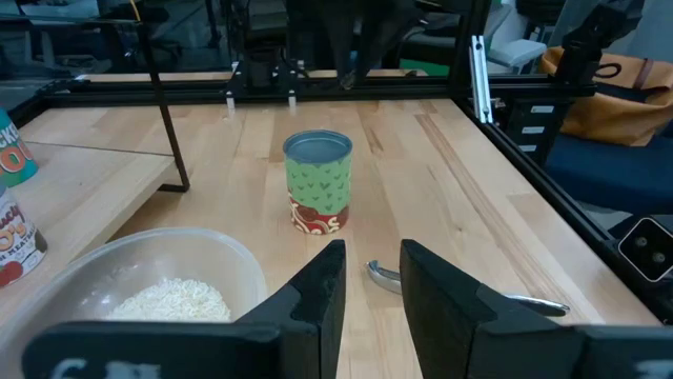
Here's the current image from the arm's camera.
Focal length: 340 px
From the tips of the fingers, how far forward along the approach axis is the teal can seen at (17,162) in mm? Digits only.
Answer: 213
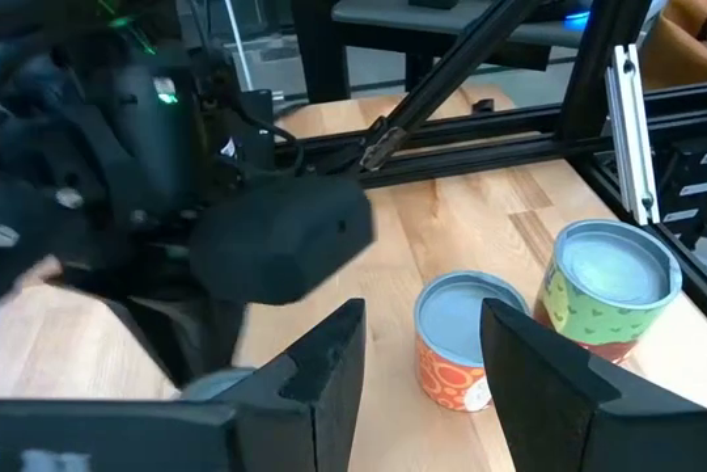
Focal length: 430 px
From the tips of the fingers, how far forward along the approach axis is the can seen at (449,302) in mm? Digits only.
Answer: 123
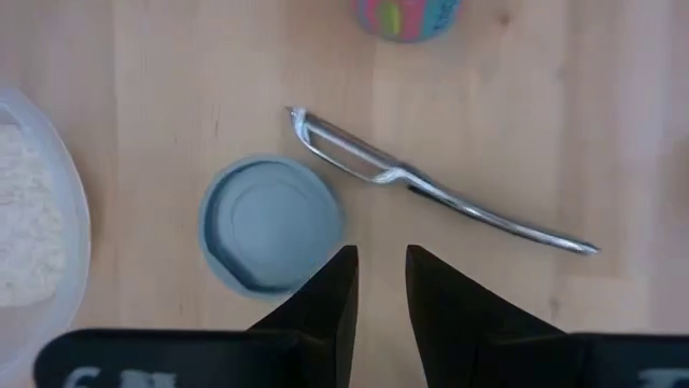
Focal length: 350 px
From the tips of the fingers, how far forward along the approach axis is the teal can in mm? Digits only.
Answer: 71
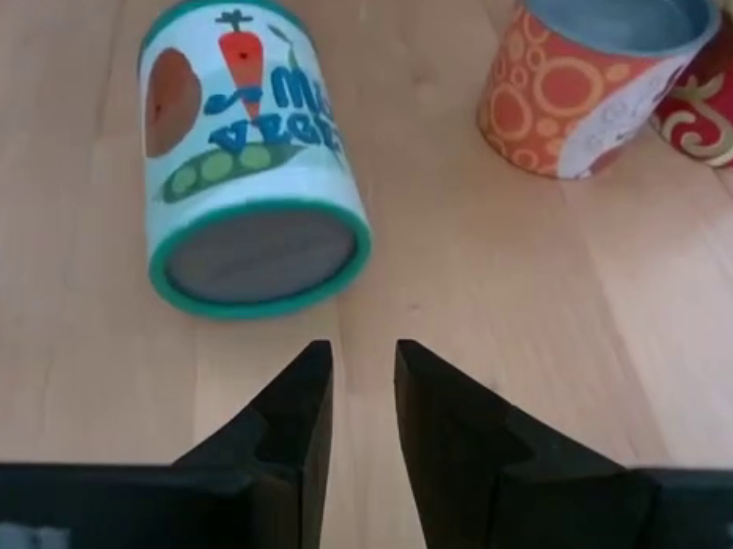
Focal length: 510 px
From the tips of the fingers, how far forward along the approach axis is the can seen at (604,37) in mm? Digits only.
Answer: 87
